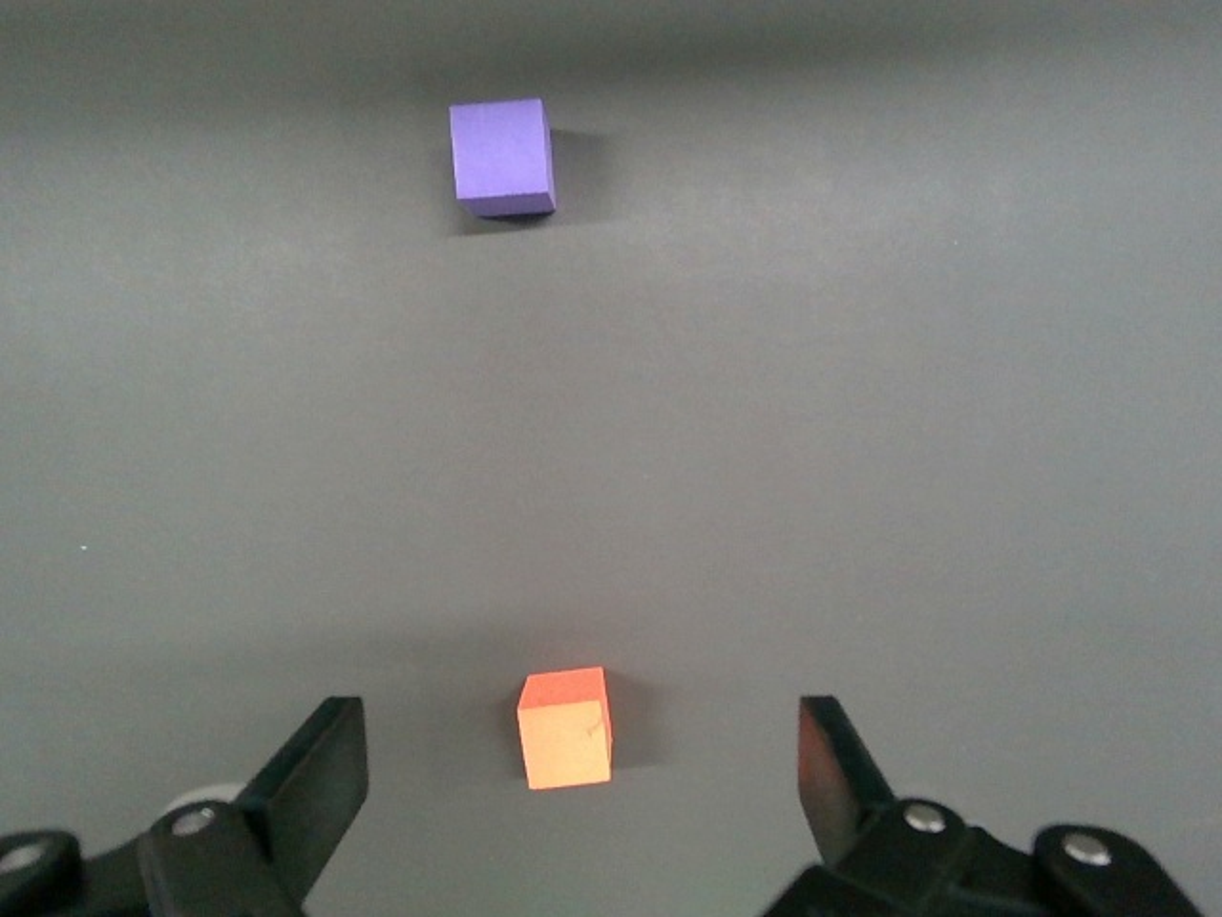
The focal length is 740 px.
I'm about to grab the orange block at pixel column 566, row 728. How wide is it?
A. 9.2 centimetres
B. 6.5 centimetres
B
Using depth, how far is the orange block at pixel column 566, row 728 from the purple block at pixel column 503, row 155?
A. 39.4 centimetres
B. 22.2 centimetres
A
